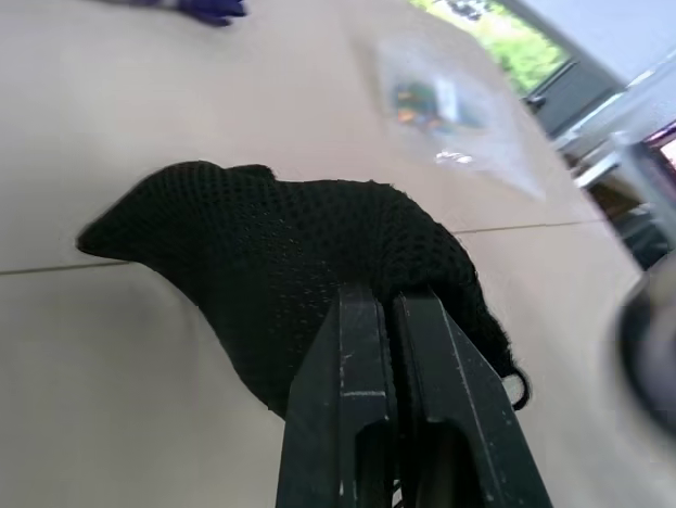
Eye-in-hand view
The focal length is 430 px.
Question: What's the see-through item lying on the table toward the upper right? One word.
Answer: Bag

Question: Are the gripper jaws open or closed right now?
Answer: Closed, or nearly so

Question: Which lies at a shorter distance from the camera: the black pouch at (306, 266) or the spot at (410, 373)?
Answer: The spot at (410, 373).

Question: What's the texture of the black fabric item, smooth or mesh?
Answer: Mesh

